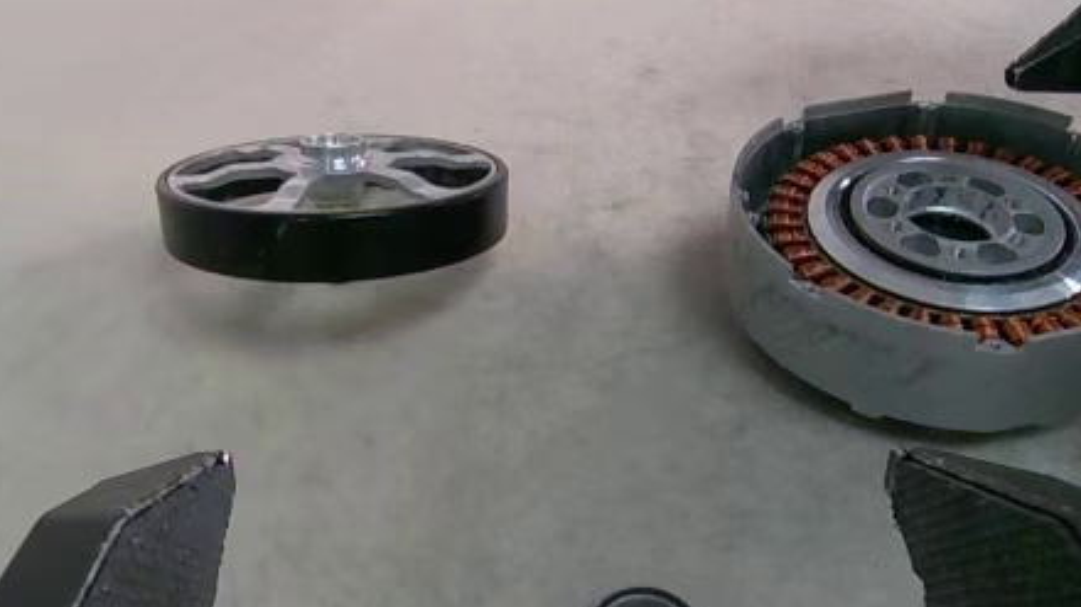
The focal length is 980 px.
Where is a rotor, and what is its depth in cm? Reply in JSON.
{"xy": [332, 210], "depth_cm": 20.0}
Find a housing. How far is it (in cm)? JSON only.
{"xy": [961, 254], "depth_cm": 19.4}
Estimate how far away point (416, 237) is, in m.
0.202
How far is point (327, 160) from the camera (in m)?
0.232
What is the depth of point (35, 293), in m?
0.250
